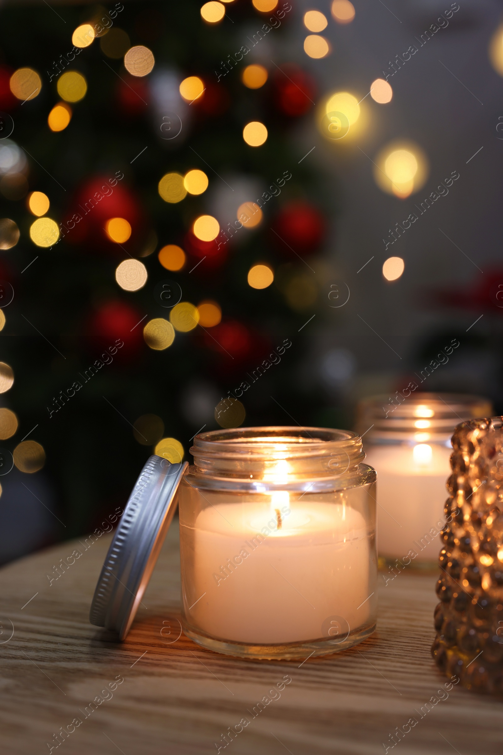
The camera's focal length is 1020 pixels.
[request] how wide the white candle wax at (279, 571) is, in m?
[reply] Looks like 0.063 m.
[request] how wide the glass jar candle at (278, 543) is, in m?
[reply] Looks like 0.071 m.
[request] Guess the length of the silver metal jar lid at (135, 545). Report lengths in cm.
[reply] 6.6 cm.
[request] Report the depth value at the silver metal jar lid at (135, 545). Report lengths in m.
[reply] Depth: 0.379 m.
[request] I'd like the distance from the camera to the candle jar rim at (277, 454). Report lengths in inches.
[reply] It's roughly 14.8 in from the lens.
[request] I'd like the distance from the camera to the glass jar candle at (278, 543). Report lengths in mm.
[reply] It's 367 mm away.
